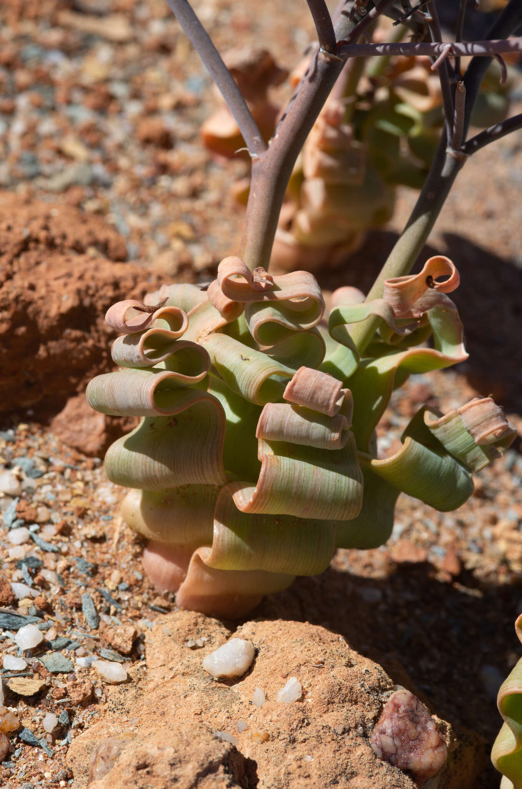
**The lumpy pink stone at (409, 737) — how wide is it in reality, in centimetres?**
2.2 centimetres

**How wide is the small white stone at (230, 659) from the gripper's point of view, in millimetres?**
9 millimetres

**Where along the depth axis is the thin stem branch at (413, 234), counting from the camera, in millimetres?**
285 millimetres

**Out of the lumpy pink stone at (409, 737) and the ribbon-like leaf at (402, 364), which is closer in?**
The lumpy pink stone

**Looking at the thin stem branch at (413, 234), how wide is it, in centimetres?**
0.7 centimetres

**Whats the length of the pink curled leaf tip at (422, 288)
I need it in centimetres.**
2.1 centimetres

